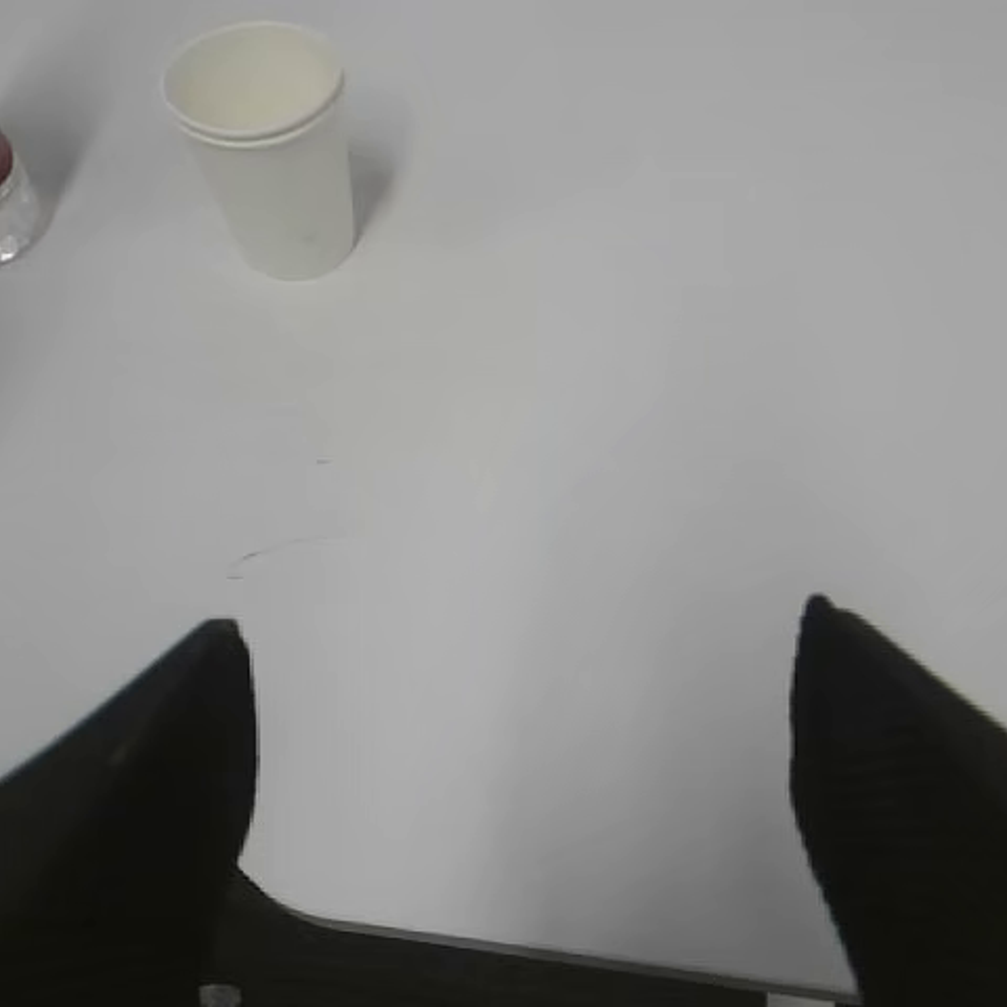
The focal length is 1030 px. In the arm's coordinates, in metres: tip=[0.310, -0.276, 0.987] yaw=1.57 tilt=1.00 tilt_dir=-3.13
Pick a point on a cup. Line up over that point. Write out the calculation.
Cup: at (250, 89)
Spot straight below the gripper: (527, 957)
Offset right in the picture: about -0.111 m
Offset up in the picture: about 0.333 m
Picture right, in the arm's axes = (cos(yaw), sin(yaw)) = (cos(1.57), sin(1.57)) = (0.001, 1.000)
Picture up, in the arm's axes = (-sin(yaw), cos(yaw)) = (-1.000, 0.001)
Move = offset right * picture right + offset up * picture up = -0.111 * (0.001, 1.000) + 0.333 * (-1.000, 0.001) = (-0.333, -0.111) m
Goal = tip + move = (0.310, -0.276) + (-0.333, -0.111) = (-0.023, -0.387) m
Length of the move = sqrt((-0.333)^2 + (-0.111)^2) = 0.351 m
Lined up before the move (within 0.02 m)? 0.351 >= 0.02, so no
